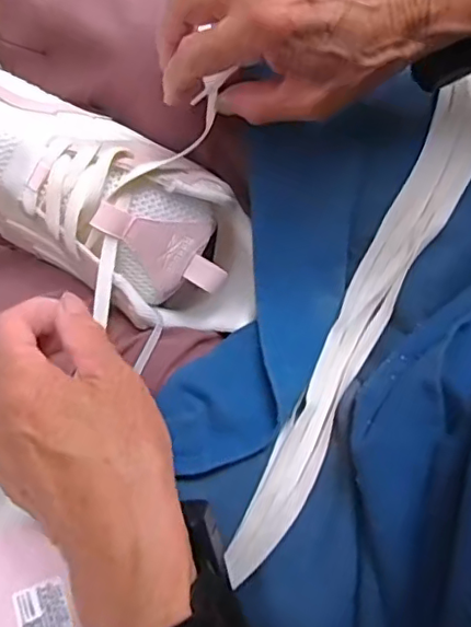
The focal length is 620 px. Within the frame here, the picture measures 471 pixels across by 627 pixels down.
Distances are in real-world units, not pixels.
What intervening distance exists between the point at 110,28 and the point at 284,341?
22.9 centimetres

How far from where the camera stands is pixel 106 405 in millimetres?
253

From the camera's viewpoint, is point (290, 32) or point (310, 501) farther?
point (310, 501)

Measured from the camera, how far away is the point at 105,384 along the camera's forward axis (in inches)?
10.22

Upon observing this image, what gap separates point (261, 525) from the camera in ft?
1.157

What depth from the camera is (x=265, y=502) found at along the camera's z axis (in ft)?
1.167

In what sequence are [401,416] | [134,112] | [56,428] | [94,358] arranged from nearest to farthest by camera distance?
[56,428] < [94,358] < [401,416] < [134,112]

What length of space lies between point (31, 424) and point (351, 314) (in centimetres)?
20.8

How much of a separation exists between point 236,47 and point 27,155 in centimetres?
12.7

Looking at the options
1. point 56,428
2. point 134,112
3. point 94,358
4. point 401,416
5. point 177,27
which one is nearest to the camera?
point 56,428

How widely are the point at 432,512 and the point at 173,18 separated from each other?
0.895ft

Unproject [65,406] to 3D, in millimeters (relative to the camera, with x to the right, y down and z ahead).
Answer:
(-68, 36, 246)

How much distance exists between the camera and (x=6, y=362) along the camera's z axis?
0.258 metres

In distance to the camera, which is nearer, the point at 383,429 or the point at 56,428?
the point at 56,428

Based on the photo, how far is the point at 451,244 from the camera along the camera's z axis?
36.4 centimetres

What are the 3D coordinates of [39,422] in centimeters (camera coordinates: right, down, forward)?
(-7.7, 4.2, 24.4)

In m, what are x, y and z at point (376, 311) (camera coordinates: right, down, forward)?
(0.081, -0.003, 0.379)

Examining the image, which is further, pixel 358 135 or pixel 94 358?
pixel 358 135

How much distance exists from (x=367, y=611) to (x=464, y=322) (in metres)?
0.156

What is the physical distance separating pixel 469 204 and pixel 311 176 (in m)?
0.089

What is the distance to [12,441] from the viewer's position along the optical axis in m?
0.248

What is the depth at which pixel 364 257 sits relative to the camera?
38.4 cm

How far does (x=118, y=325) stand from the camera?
14.27 inches
